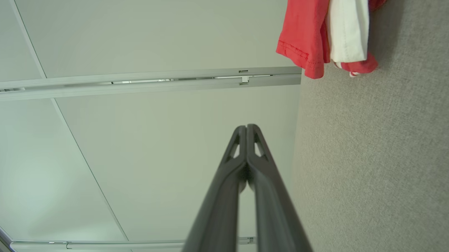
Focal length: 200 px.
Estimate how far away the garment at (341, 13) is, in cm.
15.1
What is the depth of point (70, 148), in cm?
69.0
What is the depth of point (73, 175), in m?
0.74
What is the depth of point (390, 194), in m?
0.16
